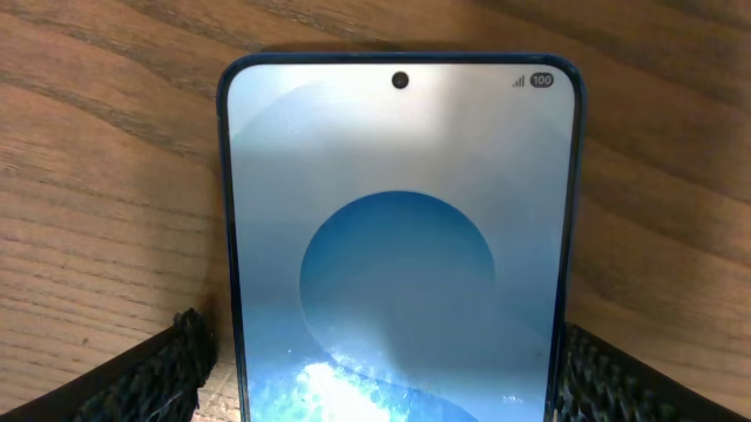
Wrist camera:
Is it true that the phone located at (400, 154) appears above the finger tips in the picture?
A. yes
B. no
A
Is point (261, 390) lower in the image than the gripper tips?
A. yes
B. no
A
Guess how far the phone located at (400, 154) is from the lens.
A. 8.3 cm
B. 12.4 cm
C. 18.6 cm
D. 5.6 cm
A
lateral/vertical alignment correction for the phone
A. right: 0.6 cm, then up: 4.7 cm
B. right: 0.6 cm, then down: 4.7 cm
A
